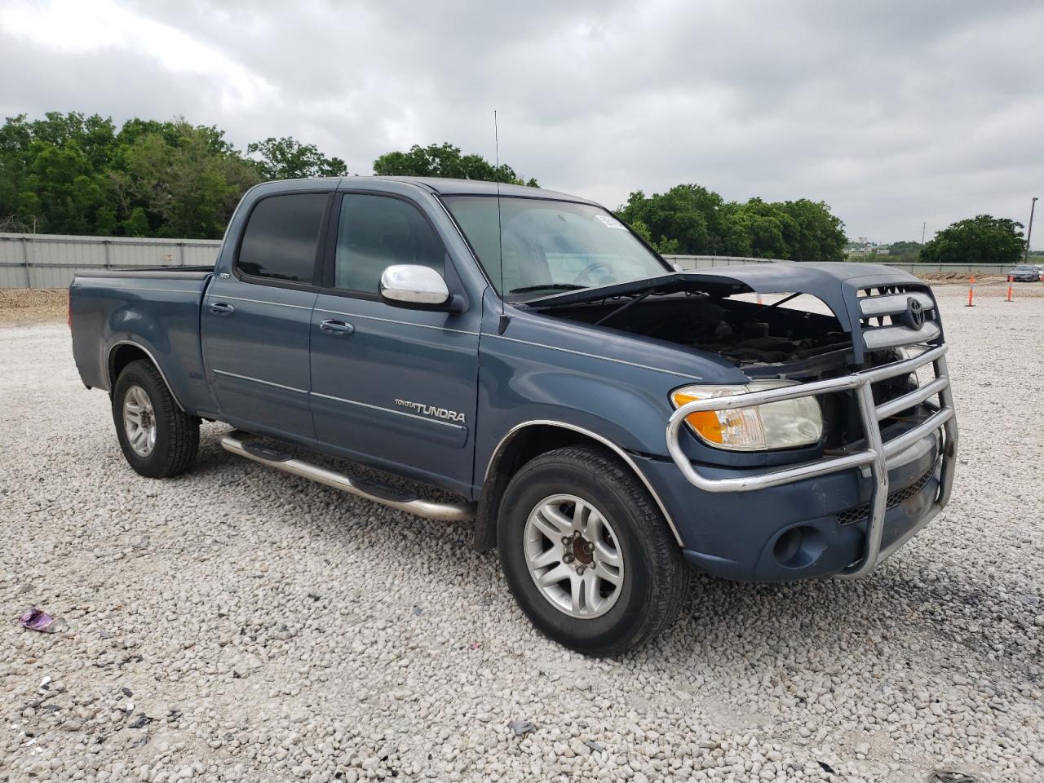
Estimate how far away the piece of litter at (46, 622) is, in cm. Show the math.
Edge pixels: (20, 617), (66, 627)
Actual span ≈ 20.6 cm
Span in pixels = √((66 − 20)² + (627 − 617)²) = 47 px
Focal length ≈ 770 px
Distance from the camera = focal length × actual span / span in pixels = 770 × 20.6 / 47 = 337.5 cm
